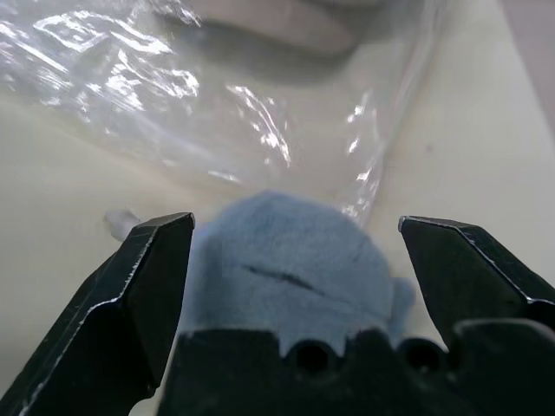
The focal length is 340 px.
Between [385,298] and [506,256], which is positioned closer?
[506,256]

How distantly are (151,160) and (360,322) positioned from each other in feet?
0.40

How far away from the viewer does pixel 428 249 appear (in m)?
0.09

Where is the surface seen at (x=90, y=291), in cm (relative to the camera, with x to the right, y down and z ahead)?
(-3.2, 1.5, 6.0)

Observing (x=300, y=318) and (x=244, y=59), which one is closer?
(x=300, y=318)

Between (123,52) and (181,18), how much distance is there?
42 millimetres

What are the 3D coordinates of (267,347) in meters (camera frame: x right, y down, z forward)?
(-0.001, 0.023, 0.056)

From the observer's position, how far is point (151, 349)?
66 millimetres

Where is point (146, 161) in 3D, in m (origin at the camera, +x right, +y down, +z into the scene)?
(-0.063, -0.022, 0.168)

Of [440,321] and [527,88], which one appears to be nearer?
[440,321]

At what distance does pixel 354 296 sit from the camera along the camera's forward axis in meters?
0.11

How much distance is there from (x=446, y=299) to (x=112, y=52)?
7.92 inches

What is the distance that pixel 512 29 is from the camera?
0.26m

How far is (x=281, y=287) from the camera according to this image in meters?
0.10

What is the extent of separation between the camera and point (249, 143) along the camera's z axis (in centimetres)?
18.3

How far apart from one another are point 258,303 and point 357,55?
18.2 centimetres

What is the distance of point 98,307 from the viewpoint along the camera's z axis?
0.187 ft

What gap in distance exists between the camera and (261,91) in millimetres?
197

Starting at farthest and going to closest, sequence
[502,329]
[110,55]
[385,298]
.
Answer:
[110,55] → [385,298] → [502,329]

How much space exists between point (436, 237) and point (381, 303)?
0.04 meters

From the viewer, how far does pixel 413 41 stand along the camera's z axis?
0.23m

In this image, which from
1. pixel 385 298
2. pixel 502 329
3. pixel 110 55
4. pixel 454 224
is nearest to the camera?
pixel 502 329

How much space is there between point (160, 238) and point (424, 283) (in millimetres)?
68
